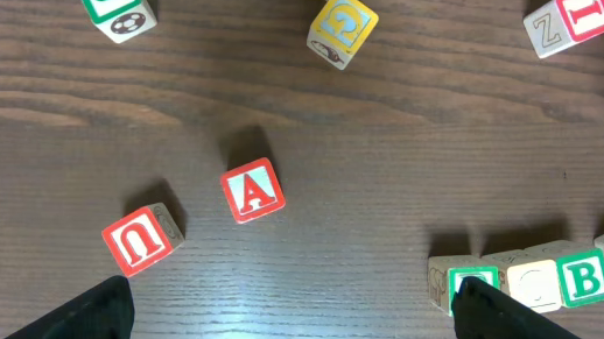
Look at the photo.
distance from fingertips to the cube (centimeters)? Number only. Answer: 12.1
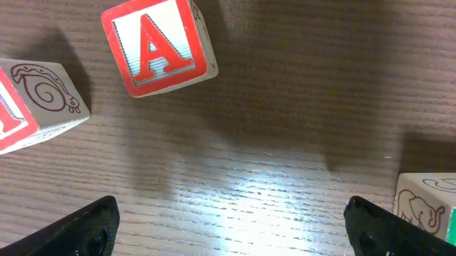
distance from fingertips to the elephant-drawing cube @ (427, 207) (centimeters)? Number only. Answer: 7.9
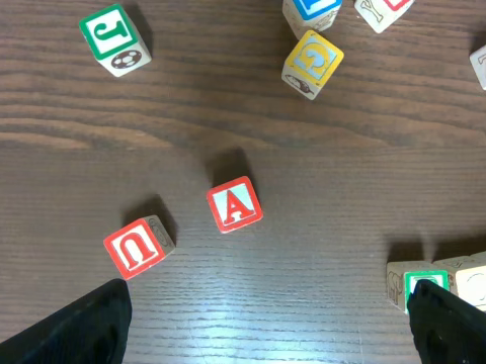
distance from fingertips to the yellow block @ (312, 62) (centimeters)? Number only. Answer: 17.2
